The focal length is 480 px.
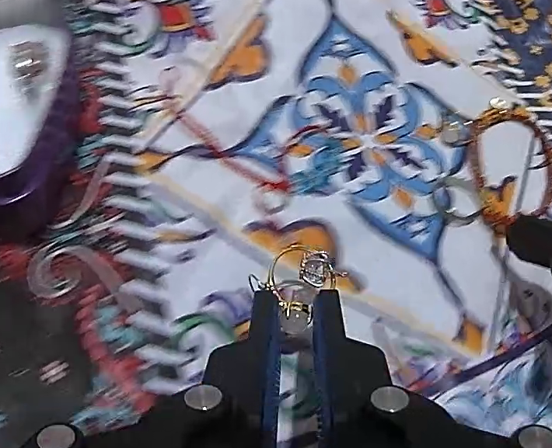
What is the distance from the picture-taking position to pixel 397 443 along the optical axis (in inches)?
2.85

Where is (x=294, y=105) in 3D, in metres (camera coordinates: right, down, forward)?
(0.007, -0.048, 0.190)

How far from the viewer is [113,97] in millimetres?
177

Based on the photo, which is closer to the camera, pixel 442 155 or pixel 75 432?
pixel 75 432

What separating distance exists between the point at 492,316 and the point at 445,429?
0.101 m

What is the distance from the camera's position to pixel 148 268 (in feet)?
0.470

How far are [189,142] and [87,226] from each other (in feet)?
0.159

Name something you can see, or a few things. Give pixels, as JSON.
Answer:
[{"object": "gold ring", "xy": [308, 269]}]

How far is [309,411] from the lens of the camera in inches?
5.02

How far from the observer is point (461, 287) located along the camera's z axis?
0.162 meters

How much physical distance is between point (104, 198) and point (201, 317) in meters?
0.051

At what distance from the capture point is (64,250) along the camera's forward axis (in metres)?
0.142

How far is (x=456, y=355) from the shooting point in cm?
14.7

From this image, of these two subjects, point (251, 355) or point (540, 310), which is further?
point (540, 310)

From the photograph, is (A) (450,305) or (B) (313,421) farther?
(A) (450,305)

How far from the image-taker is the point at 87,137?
166 mm

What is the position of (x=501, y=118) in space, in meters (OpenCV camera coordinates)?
(0.110, -0.050, 0.211)

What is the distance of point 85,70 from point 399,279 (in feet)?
0.488
